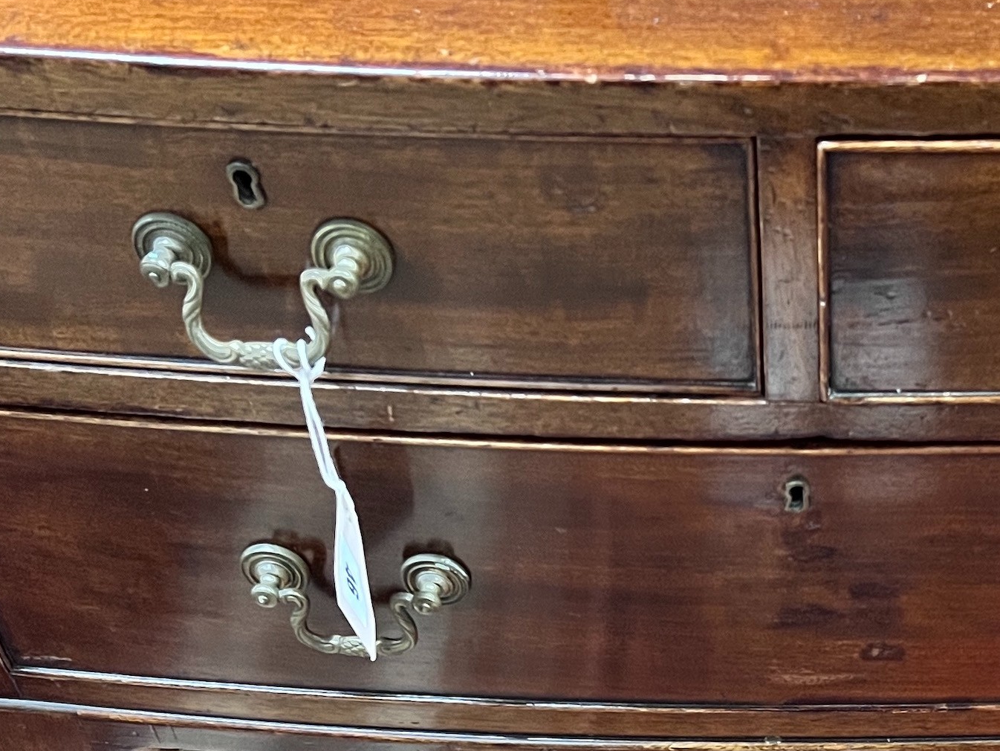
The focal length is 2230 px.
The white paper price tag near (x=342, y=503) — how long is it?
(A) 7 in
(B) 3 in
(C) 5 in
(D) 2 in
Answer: (C)
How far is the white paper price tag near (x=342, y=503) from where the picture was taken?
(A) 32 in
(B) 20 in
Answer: (A)
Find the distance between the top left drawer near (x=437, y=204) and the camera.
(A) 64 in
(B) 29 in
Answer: (B)
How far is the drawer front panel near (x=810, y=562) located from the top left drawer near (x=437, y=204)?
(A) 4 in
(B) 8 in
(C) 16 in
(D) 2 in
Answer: (B)
